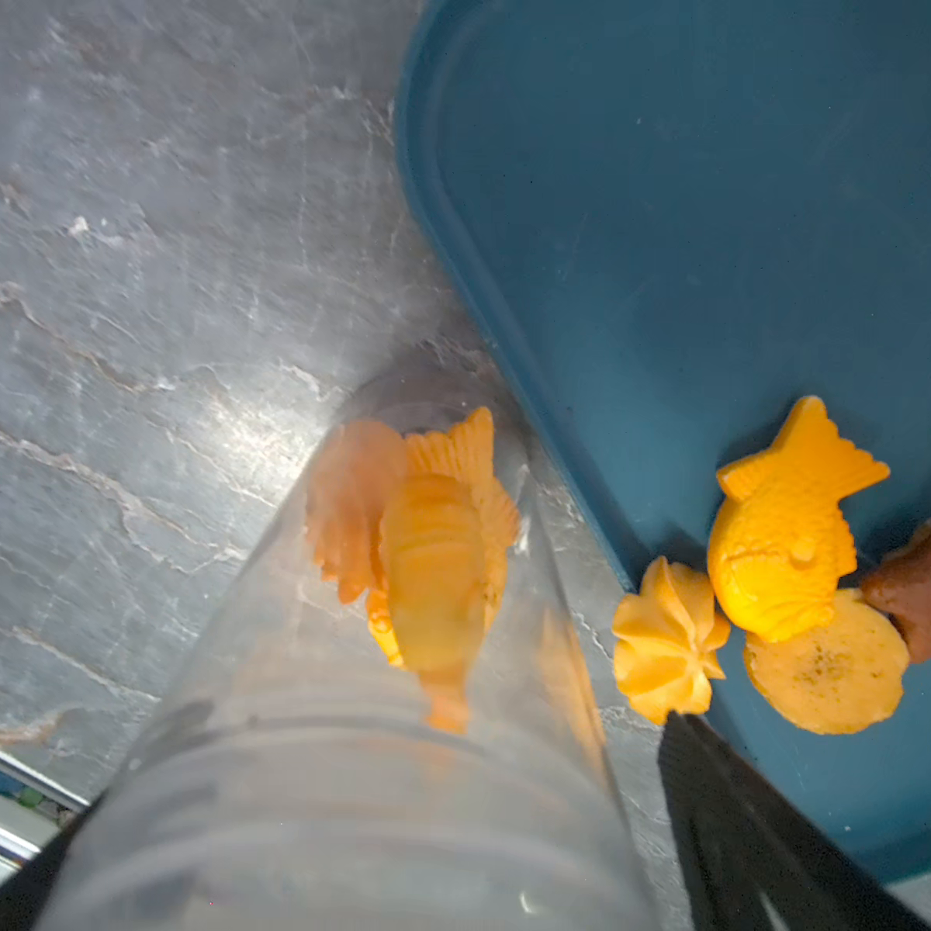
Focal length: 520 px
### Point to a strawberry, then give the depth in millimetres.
not in the image

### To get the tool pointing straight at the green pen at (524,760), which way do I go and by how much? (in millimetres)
not in view

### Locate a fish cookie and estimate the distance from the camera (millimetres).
(782,548), 141 millimetres

